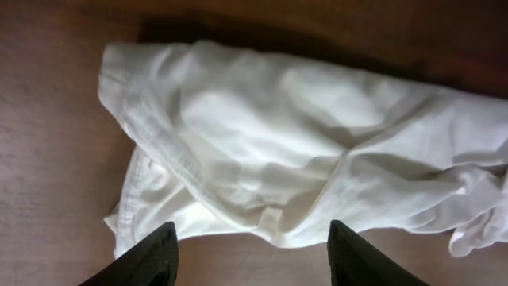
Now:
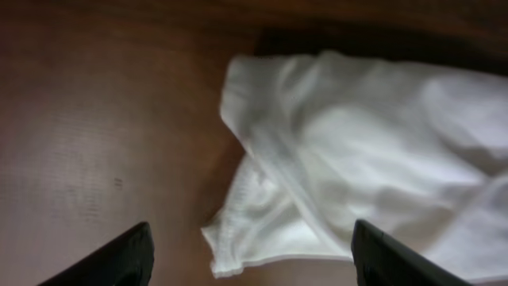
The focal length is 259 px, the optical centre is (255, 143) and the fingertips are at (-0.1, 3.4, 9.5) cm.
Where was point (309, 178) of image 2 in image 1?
[195, 159]
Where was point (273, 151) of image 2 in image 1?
[152, 134]
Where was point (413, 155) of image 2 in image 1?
[283, 134]
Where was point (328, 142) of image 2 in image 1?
[206, 124]
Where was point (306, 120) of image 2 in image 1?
[182, 103]
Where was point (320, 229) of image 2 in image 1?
[213, 207]
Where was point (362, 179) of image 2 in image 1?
[246, 158]
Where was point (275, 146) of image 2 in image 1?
[153, 129]
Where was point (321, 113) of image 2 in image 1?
[196, 97]
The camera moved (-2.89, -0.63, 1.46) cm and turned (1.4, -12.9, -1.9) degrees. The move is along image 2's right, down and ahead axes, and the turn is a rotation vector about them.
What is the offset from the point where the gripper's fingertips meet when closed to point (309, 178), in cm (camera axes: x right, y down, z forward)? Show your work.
Same point in image 1: (195, 159)
Lens distortion: small
Corrected for the turn = (195, 159) rotated by (-1.4, 12.9, 1.9) degrees = (254, 164)
Parallax in x = 254 − 309 = -55 px
Pixels from centre = 254 − 255 = -1 px
Depth = (focal length × move right − pixels from centre × move ahead) / parallax = (259 × (-2.89) − (-1) × 1.46) / (-55) = (-748.51 − (-1.46)) / (-55) = -747.05 / (-55) = 13.6 cm
Right of the camera = (x − centre x) × depth / focal length = (309 − 255) × 13.6 / 259 = 2.8 cm
Down from the camera = (y − centre y) × depth / focal length = (178 − 143) × 13.6 / 259 = 1.8 cm
Offset = (right, down, depth) − fingertips = (2.8, 1.8, 13.6) − (-0.1, 3.4, 9.5) = (2.9, -1.6, 4.1) cm
Between the fingers? no
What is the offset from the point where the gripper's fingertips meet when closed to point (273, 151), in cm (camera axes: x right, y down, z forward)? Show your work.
Same point in image 1: (152, 134)
Lens distortion: small
Corrected for the turn = (152, 134) rotated by (-1.4, 12.9, 1.9) degrees = (215, 138)
Parallax in x = 215 − 273 = -58 px
Pixels from centre = 215 − 255 = -40 px
Depth = (focal length × move right − pixels from centre × move ahead) / parallax = (259 × (-2.89) − (-40) × 1.46) / (-58) = (-748.51 − (-58.4)) / (-58) = -690.11 / (-58) = 11.9 cm
Right of the camera = (x − centre x) × depth / focal length = (273 − 255) × 11.9 / 259 = 0.8 cm
Down from the camera = (y − centre y) × depth / focal length = (151 − 143) × 11.9 / 259 = 0.4 cm
Offset = (right, down, depth) − fingertips = (0.8, 0.4, 11.9) − (-0.1, 3.4, 9.5) = (0.9, -3.0, 2.4) cm
Between the fingers? no
